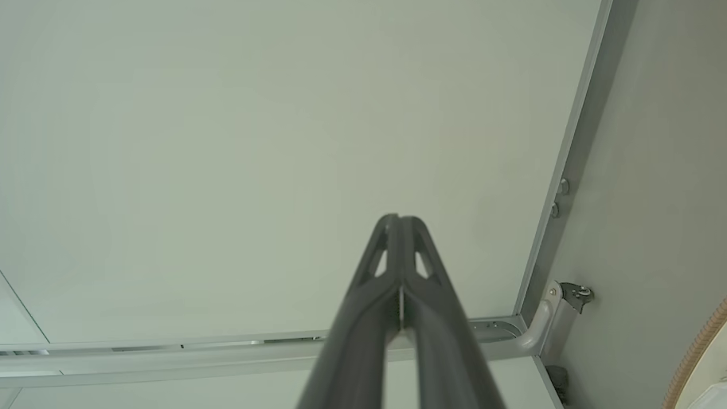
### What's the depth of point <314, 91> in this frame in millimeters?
That's 661 millimeters.

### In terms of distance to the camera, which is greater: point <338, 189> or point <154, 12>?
Farther: point <338, 189>

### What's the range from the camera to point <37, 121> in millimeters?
Roughly 655 millimeters from the viewpoint.

